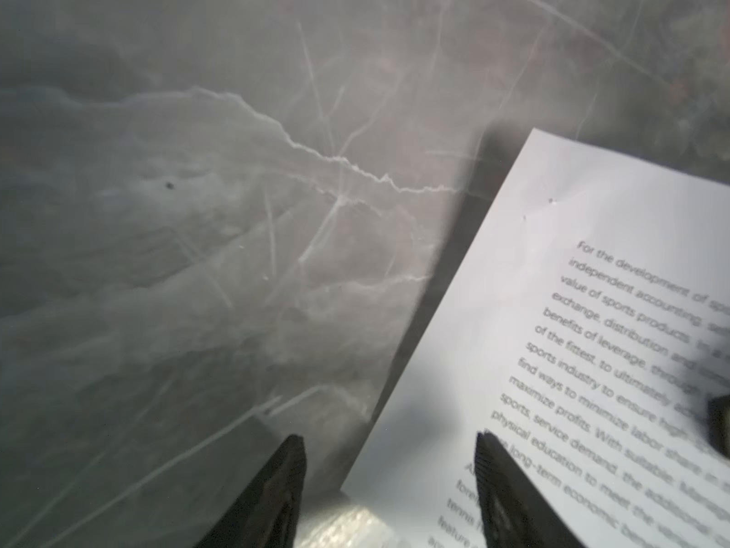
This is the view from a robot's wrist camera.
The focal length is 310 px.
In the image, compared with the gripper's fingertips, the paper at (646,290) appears higher.
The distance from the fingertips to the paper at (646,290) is 9.6 cm.
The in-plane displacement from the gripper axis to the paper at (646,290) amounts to 8.4 cm to the right and 3.8 cm up.
